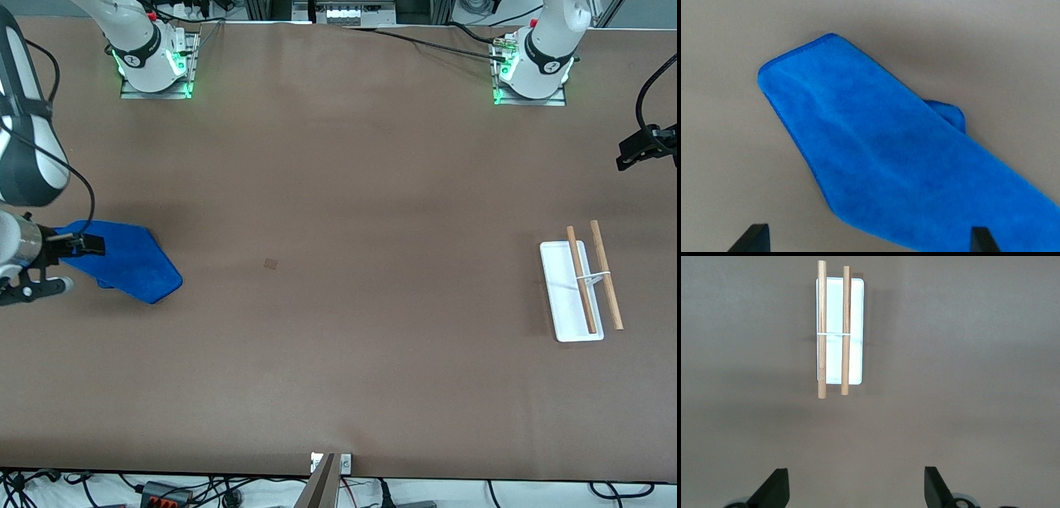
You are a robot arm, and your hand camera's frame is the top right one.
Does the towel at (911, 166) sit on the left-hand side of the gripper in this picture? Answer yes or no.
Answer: No
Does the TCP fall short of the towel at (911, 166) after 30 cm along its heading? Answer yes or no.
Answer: No
